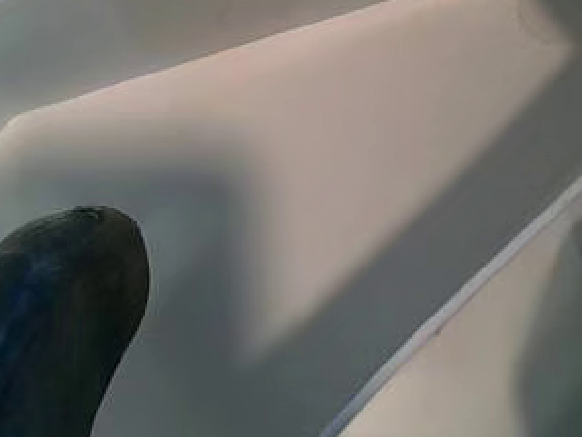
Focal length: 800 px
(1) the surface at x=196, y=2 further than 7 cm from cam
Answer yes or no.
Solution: Yes.
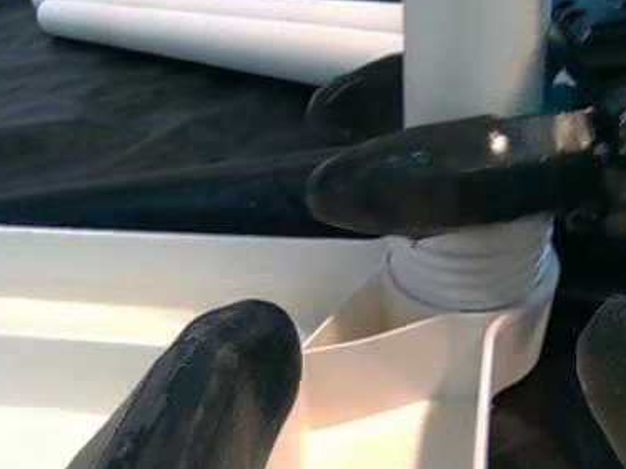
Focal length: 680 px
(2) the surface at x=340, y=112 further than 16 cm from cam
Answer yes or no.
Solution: Yes.
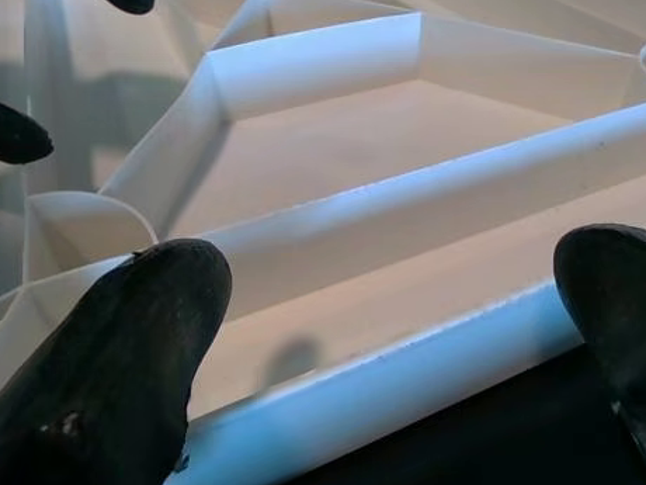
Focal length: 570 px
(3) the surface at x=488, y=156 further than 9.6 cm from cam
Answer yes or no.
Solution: Yes.
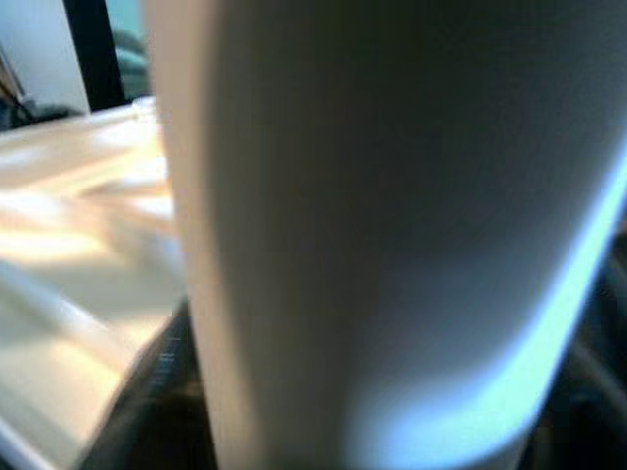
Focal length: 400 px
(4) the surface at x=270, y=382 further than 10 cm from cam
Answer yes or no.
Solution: No.
